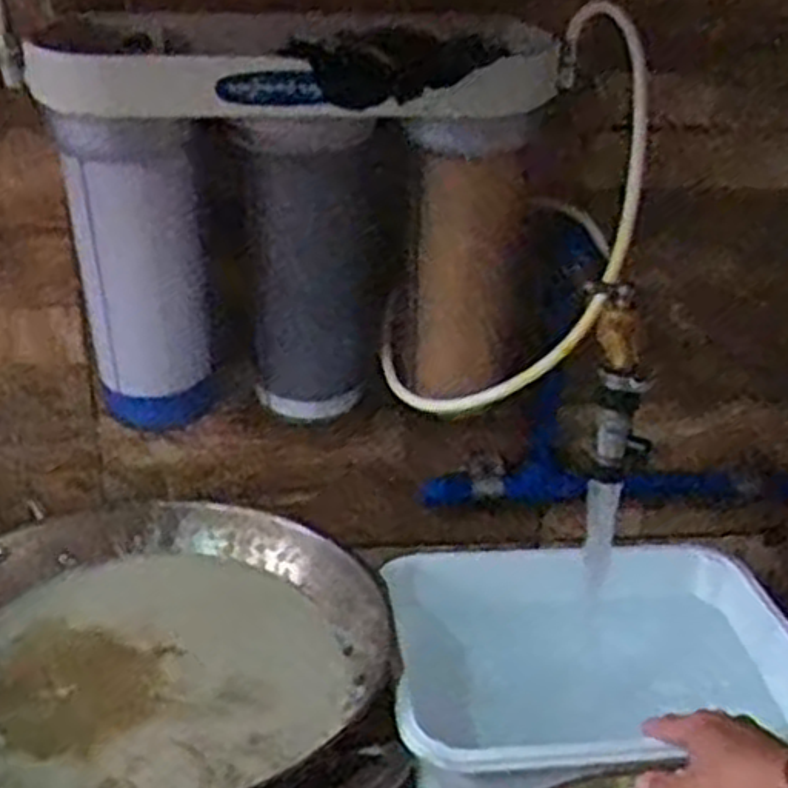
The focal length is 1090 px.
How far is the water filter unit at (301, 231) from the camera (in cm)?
79.8
